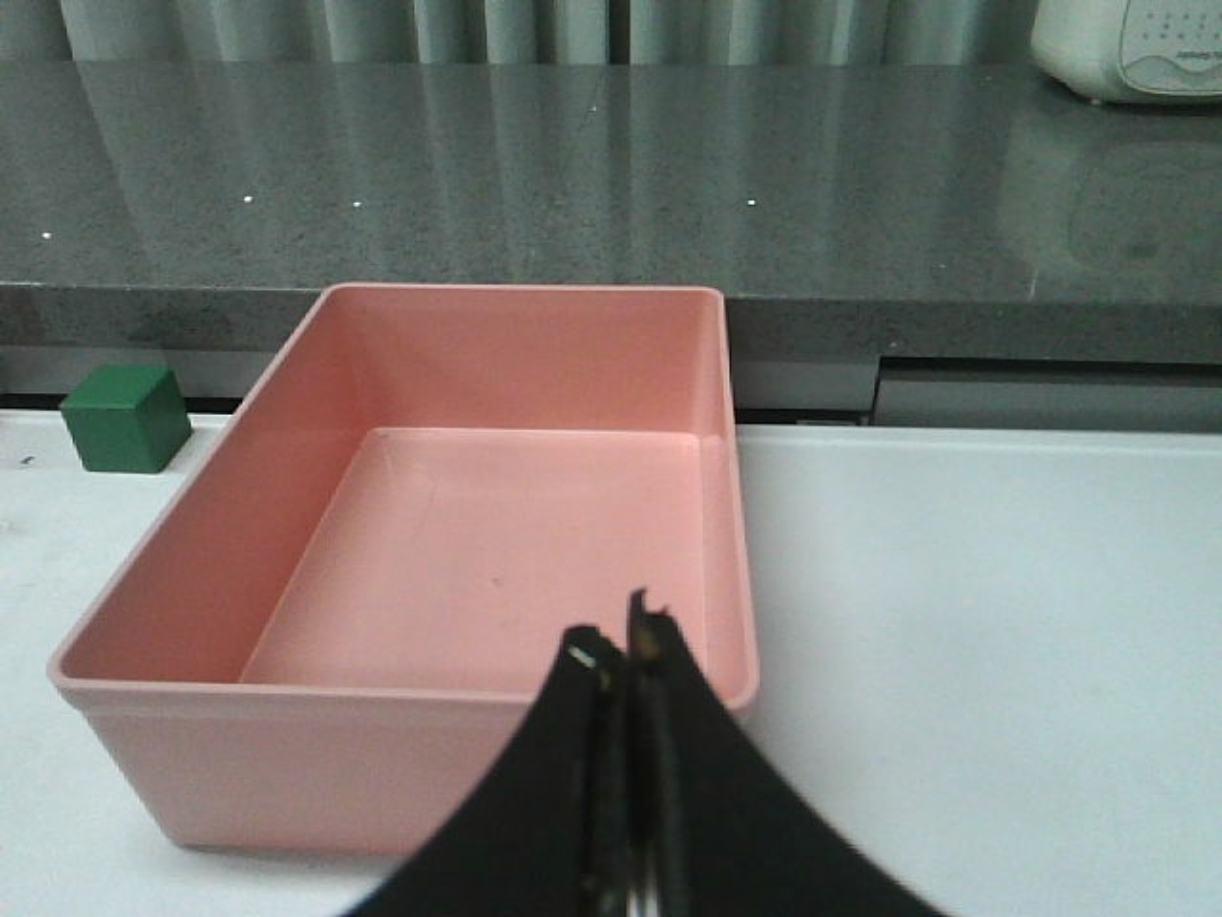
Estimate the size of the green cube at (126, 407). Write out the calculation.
Real span: about 6.7 cm
Opposite edges: (126, 365), (126, 470)
Span in the image = 470 - 365 = 105 px
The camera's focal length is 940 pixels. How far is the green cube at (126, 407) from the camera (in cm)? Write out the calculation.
Depth = focal length * real span / span in the image = 940 * 6.7 / 105 = 60.0 cm
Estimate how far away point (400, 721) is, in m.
0.31
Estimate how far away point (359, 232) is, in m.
0.68
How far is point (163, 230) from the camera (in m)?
0.68
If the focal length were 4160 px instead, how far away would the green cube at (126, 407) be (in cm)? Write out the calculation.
Depth = focal length * real span / span in the image = 4160 * 6.7 / 105 = 265.4 cm
